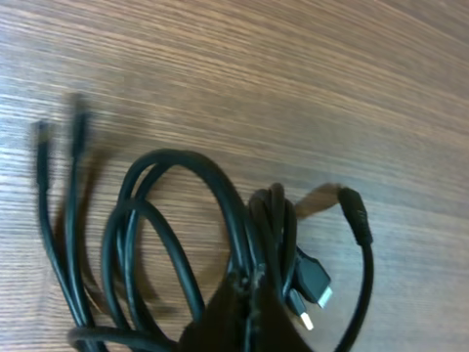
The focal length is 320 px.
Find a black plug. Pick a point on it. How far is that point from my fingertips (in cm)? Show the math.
Where the fingertips would meet: pixel (246, 289), depth ≈ 9.5 cm
Black plug: pixel (311, 280), depth ≈ 19.7 cm
Ahead = object depth - fingertip depth = 19.7 - 9.5 = 10.2 cm
Right of the fingertips ≈ 3.9 cm
Down from the fingertips ≈ 3.0 cm
Straight-line distance = √(ahead² + right² + down²) = √(10.2² + 3.9² + 3.0²) = 11.3 cm
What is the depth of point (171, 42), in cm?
17.4
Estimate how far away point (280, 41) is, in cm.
19.4
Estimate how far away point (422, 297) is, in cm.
24.3
